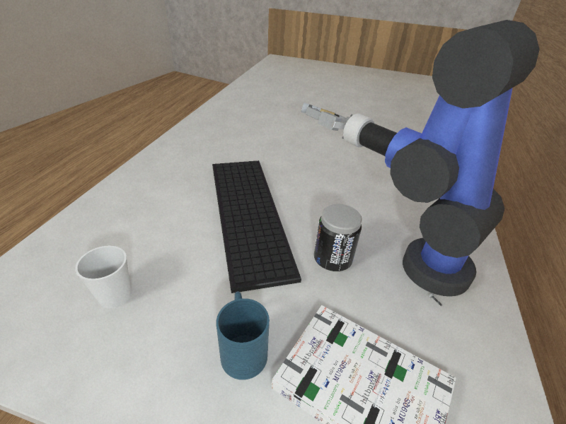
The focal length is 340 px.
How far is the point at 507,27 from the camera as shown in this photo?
431 millimetres

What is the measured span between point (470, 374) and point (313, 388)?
251 mm

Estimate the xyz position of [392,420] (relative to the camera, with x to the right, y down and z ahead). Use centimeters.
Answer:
(14.0, 26.8, 43.6)

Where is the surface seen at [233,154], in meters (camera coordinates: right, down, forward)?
(-0.147, -0.170, 0.999)

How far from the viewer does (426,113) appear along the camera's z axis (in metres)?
1.33

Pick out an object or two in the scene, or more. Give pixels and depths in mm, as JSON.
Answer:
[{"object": "book", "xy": [361, 377], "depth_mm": 477}, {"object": "jar", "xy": [337, 237], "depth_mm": 602}, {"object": "keyboard", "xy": [252, 229], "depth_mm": 722}, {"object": "mug", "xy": [243, 328], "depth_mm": 531}]

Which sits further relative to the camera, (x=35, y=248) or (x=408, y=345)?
(x=35, y=248)

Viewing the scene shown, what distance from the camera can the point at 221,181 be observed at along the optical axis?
857 millimetres

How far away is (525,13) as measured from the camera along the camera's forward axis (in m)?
1.39

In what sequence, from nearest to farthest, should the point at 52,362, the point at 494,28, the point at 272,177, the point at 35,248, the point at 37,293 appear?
the point at 494,28 < the point at 52,362 < the point at 37,293 < the point at 35,248 < the point at 272,177

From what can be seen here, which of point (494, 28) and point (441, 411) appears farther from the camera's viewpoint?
point (441, 411)

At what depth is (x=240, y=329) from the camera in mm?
531

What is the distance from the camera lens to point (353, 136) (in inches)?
25.36

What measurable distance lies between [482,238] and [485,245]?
0.816 ft

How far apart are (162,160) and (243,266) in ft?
1.55

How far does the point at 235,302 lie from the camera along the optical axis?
48.4 centimetres

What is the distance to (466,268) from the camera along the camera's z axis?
640 millimetres

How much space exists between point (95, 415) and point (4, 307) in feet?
0.88
